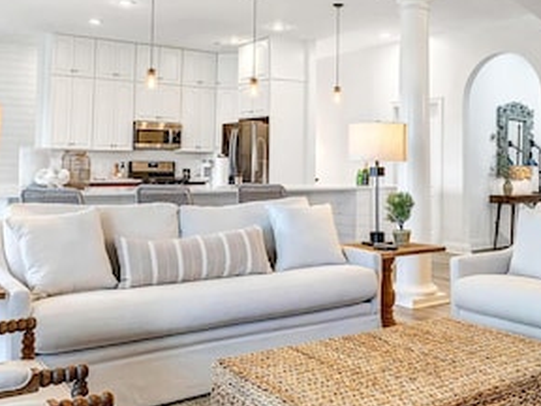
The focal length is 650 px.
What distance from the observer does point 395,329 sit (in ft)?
8.56

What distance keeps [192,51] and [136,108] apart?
121 centimetres

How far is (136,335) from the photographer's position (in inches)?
121

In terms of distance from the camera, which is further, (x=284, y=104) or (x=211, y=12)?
(x=284, y=104)

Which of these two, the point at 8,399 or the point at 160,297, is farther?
the point at 160,297

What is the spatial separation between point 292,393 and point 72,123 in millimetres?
7598

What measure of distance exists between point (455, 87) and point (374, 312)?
16.8 ft

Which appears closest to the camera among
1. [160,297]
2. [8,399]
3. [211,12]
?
[8,399]

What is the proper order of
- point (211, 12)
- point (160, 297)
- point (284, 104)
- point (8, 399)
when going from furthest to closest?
1. point (284, 104)
2. point (211, 12)
3. point (160, 297)
4. point (8, 399)

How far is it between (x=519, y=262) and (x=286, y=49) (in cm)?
577

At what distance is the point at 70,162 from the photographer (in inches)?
337

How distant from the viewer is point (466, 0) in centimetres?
687

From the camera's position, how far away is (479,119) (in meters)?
8.62

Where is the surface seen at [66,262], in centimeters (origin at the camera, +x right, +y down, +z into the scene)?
(-99, 30, 328)

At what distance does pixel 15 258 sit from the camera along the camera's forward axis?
331cm

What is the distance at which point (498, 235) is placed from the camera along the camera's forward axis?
28.0 feet

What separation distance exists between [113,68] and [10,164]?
2307mm

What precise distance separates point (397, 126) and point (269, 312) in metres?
1.93

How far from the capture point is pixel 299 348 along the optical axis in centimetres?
240

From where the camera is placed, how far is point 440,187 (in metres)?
8.55

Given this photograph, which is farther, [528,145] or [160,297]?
[528,145]

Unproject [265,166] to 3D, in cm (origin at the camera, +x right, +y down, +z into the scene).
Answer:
(-4, -48, 874)

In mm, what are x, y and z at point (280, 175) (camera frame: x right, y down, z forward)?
(159, -356, 8806)
